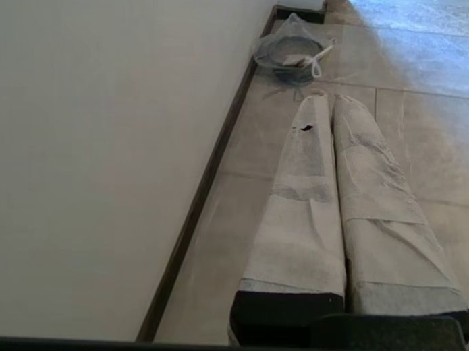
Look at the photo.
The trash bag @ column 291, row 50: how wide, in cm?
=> 19 cm
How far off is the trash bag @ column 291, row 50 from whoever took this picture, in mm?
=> 1235 mm
